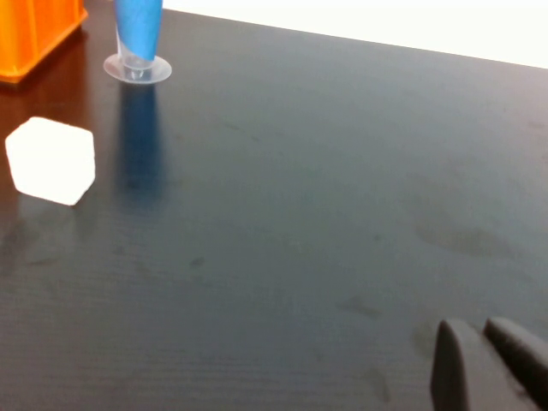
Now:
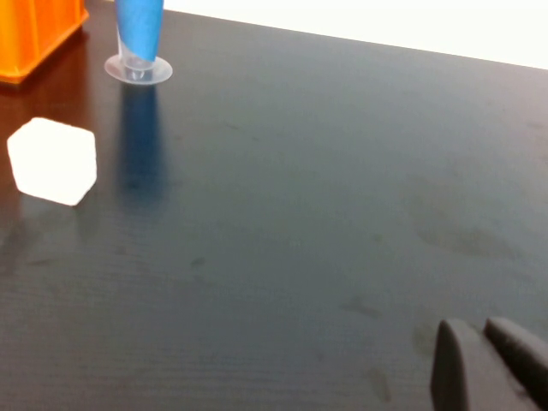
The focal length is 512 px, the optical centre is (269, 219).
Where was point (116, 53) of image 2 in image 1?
[115, 52]
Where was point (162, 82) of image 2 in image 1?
[161, 81]
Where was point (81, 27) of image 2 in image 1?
[80, 27]
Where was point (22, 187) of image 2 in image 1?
[20, 187]
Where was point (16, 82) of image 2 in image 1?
[15, 82]
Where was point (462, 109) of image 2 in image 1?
[462, 108]
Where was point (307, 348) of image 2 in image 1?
[307, 348]
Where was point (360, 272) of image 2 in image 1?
[359, 272]
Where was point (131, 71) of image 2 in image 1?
[130, 70]
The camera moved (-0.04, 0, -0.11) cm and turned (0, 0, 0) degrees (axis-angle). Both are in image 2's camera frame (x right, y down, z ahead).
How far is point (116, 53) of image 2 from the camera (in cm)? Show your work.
In image 1: (115, 52)
Lens distortion: small
Without the rotation = (115, 52) rotated by (0, 0, 0) degrees = (115, 52)
Parallax in x = 115 - 116 = -1 px, too small to triangulate
Estimated depth ≈ 44.5 cm
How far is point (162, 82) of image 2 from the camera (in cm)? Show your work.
In image 1: (161, 81)
Lens distortion: small
Without the rotation = (161, 81) rotated by (0, 0, 0) degrees = (161, 81)
Parallax in x = 161 - 162 = -1 px, too small to triangulate
Estimated depth ≈ 41.8 cm
